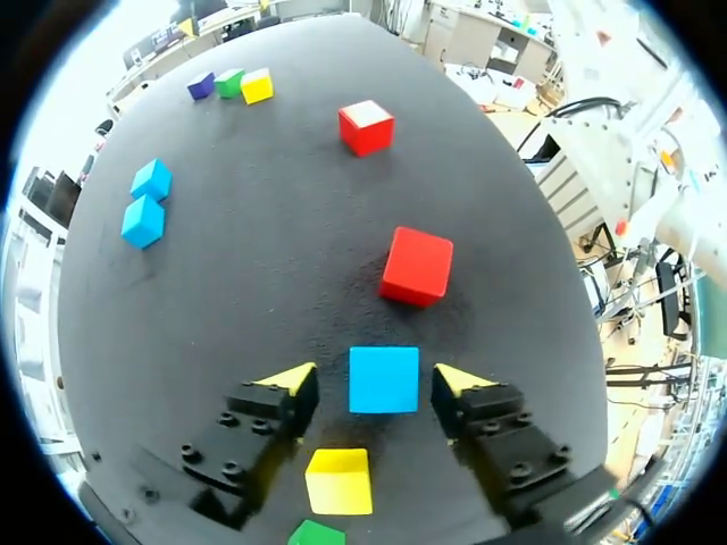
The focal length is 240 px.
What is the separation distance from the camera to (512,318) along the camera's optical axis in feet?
0.457

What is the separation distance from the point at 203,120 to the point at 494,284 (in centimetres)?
34.0

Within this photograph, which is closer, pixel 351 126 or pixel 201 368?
pixel 201 368

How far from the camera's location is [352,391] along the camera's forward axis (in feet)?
0.313

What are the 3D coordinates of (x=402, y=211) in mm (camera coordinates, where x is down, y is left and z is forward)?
(-44, -19, 155)

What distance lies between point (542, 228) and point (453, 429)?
17.1cm

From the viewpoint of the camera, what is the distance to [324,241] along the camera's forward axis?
146 mm

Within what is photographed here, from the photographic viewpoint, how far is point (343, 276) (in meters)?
0.140

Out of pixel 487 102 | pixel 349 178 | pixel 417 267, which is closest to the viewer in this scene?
pixel 417 267

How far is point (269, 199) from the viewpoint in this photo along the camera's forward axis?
15.2 centimetres

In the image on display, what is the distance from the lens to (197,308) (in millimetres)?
128

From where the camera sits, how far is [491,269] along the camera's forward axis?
14.8 cm

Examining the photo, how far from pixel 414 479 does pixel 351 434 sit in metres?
0.052

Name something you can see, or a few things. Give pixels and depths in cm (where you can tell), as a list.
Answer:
- yellow cube (339,480): 8.2 cm
- red cube (417,265): 11.3 cm
- blue cube (383,378): 9.8 cm
- green cube (316,531)

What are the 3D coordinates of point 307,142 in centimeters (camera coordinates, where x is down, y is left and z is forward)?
(-11.2, 5.6, 16.9)

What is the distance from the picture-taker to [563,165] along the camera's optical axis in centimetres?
32.9

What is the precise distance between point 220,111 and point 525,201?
1.097 feet

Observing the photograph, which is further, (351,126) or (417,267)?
(351,126)
